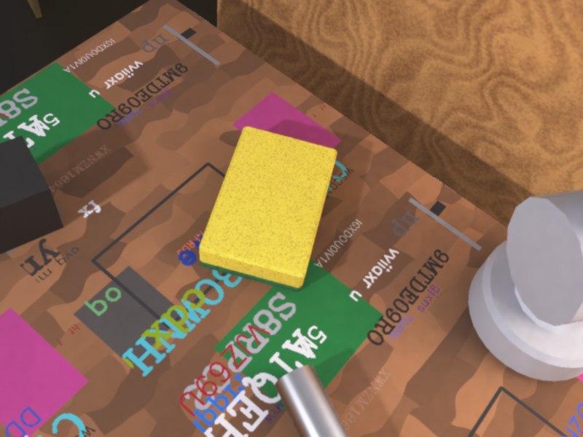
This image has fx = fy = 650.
[INFO] camera-to-sponge located at (268, 209) distance: 45.5 cm
[INFO] point (361, 91) farther than point (299, 201) by: 18.1 cm
[INFO] nearest to cam (point (50, 57)|point (524, 274)): point (524, 274)
[INFO] the sponge located at (268, 209)–point (299, 201) distance: 2.3 cm
[INFO] sensor-to-point (49, 165) distance: 48.4 cm
[INFO] estimated depth of point (368, 237): 48.3 cm
[INFO] point (50, 57)–point (368, 237) distance: 143.6 cm
